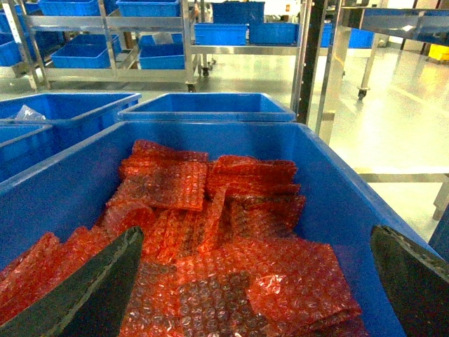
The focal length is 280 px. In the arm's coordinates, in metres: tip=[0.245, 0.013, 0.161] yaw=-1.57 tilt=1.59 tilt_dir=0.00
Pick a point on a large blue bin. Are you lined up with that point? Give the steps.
Large blue bin: pixel (36, 210)
Spot straight below the gripper: below the image
Offset right in the image: about -0.205 m
Offset up in the image: about 0.151 m
Image right, in the arm's axes = (cos(yaw), sin(yaw)) = (cos(-1.57), sin(-1.57)) = (0.001, -1.000)
Image up, in the arm's axes = (-sin(yaw), cos(yaw)) = (1.000, 0.001)
Move = offset right * image right + offset up * image up = -0.205 * (0.001, -1.000) + 0.151 * (1.000, 0.001) = (0.151, 0.205) m
Target = tip + move = (0.245, 0.013) + (0.151, 0.205) = (0.396, 0.218) m
Distance to move = sqrt(0.151^2 + 0.205^2) = 0.255 m
Lined up (within 0.02 m)? 0.255 >= 0.02, so no
